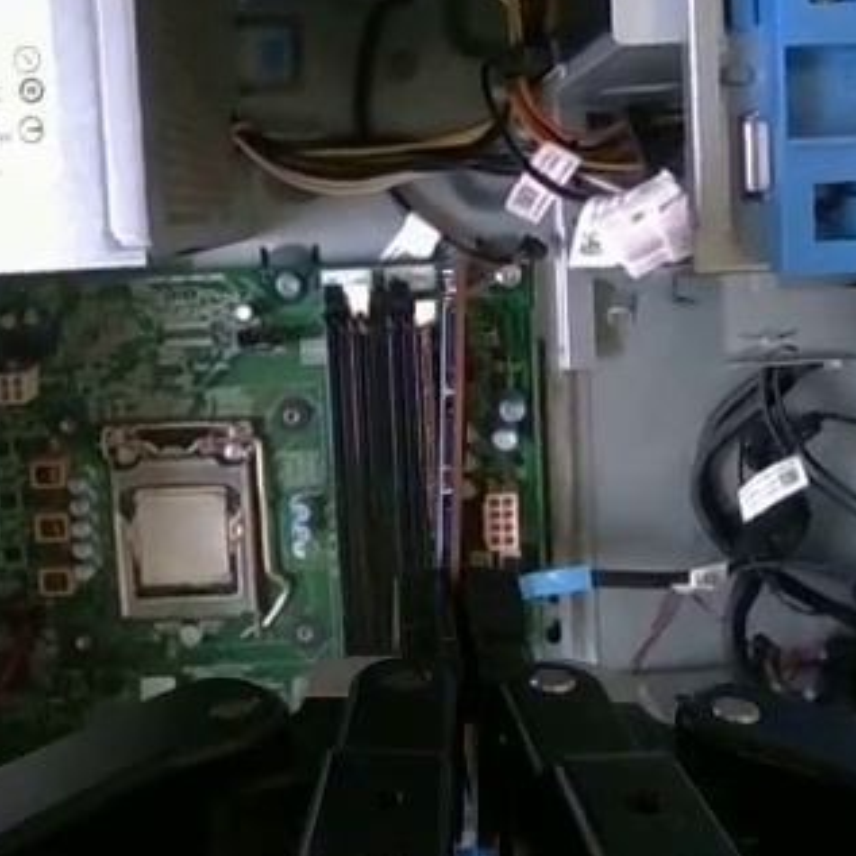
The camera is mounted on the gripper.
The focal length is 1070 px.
Q: How wide must the gripper open to fit around the processor socket at pixel (187, 479) (cm)?
A: 5 cm
